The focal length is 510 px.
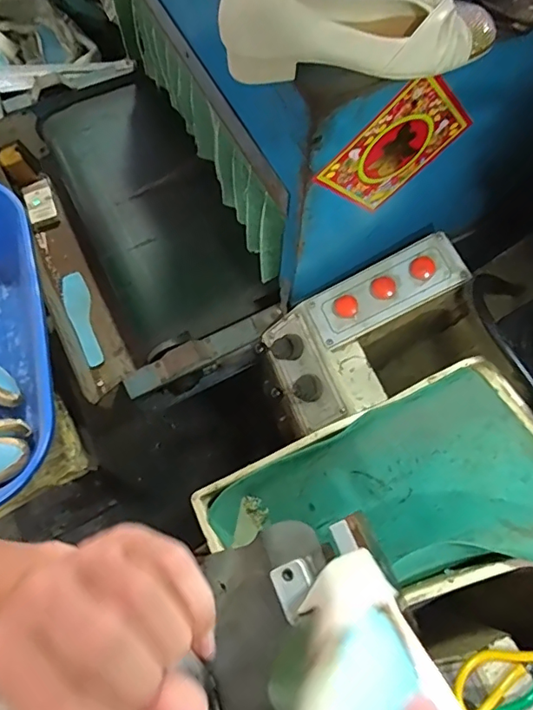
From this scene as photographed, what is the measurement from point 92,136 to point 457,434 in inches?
35.48

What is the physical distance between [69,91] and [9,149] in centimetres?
17.4

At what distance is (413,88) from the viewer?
0.494 m

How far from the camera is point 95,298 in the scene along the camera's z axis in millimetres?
1013

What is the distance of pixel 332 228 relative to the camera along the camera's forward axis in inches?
26.42

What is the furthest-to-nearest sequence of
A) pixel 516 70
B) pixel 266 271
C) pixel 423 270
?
pixel 266 271, pixel 423 270, pixel 516 70

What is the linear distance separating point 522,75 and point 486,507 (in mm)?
499

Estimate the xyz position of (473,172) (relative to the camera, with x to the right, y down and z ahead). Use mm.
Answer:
(297, -262, 718)

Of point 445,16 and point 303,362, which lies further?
point 303,362

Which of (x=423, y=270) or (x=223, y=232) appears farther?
(x=223, y=232)

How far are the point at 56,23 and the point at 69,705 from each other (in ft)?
5.984

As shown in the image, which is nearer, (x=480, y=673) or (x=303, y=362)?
(x=480, y=673)

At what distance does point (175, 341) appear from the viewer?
0.873 metres

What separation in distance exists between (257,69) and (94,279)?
66.0cm

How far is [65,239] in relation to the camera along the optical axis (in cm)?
108.3

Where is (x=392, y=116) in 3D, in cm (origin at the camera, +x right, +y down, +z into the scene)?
(13.1, -24.7, 51.7)

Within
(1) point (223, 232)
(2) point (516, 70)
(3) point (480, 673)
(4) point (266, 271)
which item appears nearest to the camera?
(2) point (516, 70)

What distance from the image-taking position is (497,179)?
766mm

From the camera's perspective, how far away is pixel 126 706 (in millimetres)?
192

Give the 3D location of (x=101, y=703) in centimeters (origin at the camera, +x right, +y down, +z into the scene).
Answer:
(-5.8, 12.2, 18.7)

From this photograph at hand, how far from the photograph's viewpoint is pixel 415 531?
26.29 inches

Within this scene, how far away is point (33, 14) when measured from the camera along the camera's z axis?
1.574 meters

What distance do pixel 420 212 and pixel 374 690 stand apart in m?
0.659
